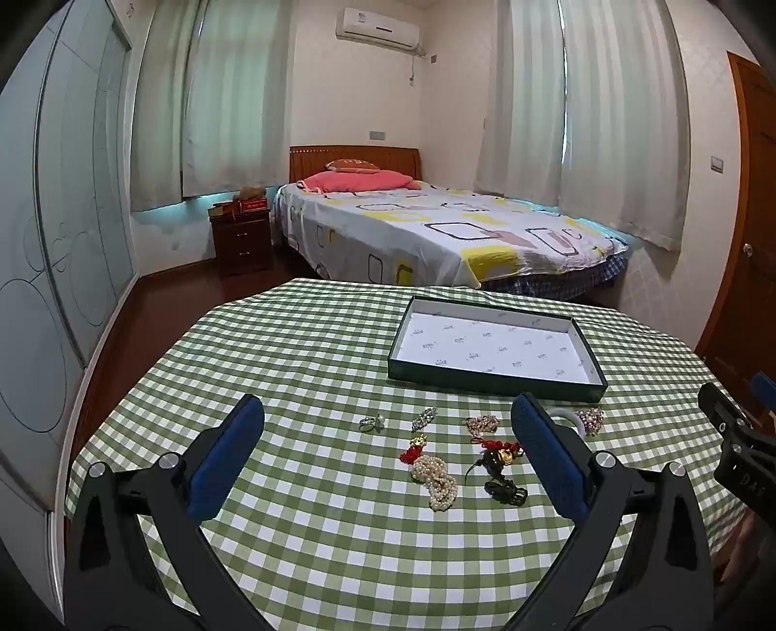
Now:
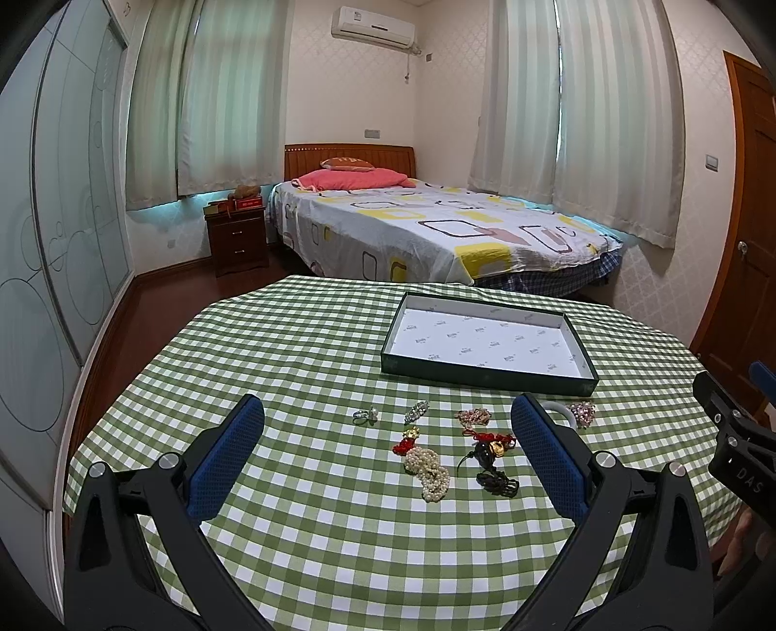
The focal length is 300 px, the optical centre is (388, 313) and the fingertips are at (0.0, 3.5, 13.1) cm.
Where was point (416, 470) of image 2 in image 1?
[423, 478]
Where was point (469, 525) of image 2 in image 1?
[476, 535]
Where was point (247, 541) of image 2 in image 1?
[250, 550]
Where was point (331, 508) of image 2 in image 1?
[336, 517]
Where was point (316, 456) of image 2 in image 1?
[322, 464]
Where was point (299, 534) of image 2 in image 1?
[304, 543]
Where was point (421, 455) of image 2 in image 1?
[428, 463]
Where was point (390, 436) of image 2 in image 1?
[397, 444]
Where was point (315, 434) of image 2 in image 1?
[320, 441]
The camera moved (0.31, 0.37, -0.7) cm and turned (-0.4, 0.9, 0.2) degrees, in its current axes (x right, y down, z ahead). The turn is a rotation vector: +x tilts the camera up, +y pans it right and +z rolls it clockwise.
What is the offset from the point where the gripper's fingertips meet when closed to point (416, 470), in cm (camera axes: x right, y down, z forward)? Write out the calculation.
In image 1: (423, 478)
Lens distortion: too large to triangulate
Depth ≈ 27.6 cm
Right of the camera ≈ 2.8 cm
Down from the camera ≈ 16.1 cm
From the fingertips = (right, down, depth) − fingertips = (2.8, 16.1, 27.6) − (0.0, 3.5, 13.1) = (2.8, 12.6, 14.5) cm
Would the fingertips close on that exact spot? no
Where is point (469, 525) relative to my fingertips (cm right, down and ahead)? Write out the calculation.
In image 1: (476, 535)
Lens distortion: too large to triangulate
Depth ≈ 22.1 cm
Right of the camera ≈ 7.6 cm
Down from the camera ≈ 20.0 cm
From the fingertips = (right, down, depth) − fingertips = (7.6, 20.0, 22.1) − (0.0, 3.5, 13.1) = (7.6, 16.5, 9.0) cm
Would the fingertips close on that exact spot? no
